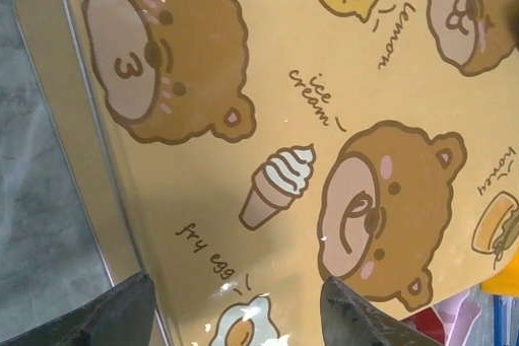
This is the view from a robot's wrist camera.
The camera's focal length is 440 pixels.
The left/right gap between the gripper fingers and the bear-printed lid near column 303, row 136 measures 2.3 cm right.
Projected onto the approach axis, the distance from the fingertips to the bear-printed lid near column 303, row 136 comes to 4.2 cm.
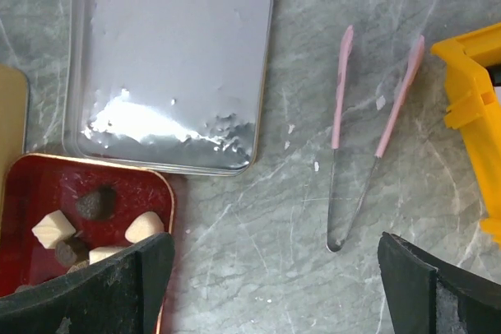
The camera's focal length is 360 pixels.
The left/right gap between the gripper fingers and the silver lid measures 10.1 cm left.
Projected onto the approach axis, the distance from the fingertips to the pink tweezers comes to 14.7 cm.
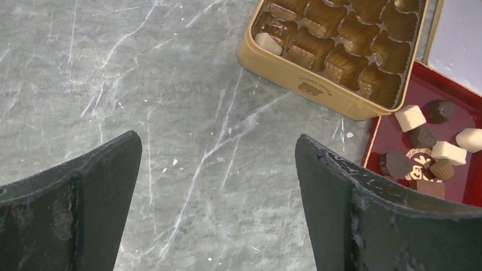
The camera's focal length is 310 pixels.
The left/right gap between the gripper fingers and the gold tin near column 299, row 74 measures 7.8 cm right.
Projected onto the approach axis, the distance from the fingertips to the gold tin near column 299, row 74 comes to 14.6 cm.
